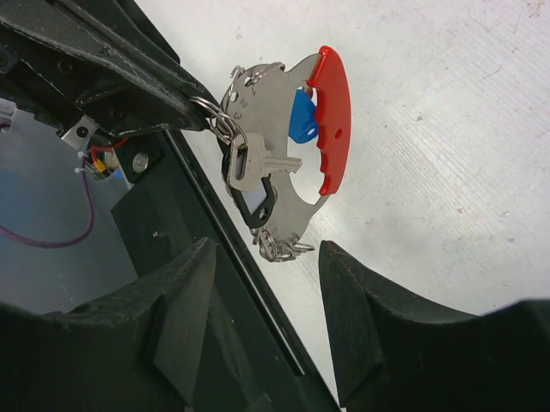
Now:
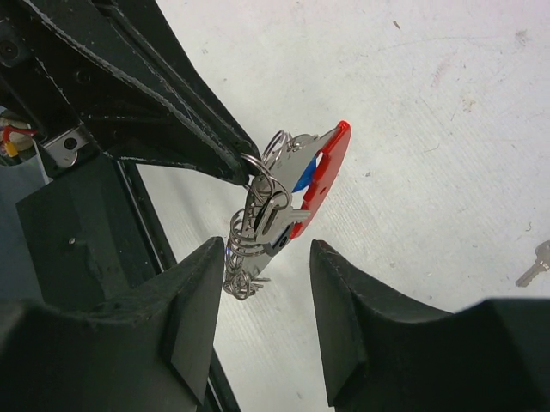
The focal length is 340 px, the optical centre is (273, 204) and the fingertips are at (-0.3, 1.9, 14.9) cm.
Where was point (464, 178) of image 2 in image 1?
[539, 97]
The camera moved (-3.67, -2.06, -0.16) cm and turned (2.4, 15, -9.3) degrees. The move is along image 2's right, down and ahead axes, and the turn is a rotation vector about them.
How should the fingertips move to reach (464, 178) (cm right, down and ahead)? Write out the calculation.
In image 1: (539, 97)
Lens distortion: small
Corrected for the turn = (539, 97) rotated by (-2.4, -15, 9.3) degrees = (426, 158)
Disparity in x = 426 - 464 = -38 px
Pixels from centre = 426 - 273 = 153 px
Depth = (focal length * move right - pixels from centre * move ahead) / disparity = (340 * (-3.67) - 153 * (-0.16)) / (-38) = (-1247.8 - (-24.48)) / (-38) = -1223.32 / (-38) = 32.2 cm
Right of the camera ~ 18.4 cm
Down from the camera ~ -2.5 cm
Offset = (right, down, depth) - fingertips = (18.4, -2.5, 32.2) - (-0.3, 1.9, 14.9) = (18.7, -4.4, 17.3) cm
Would closing now pinch that exact spot? no
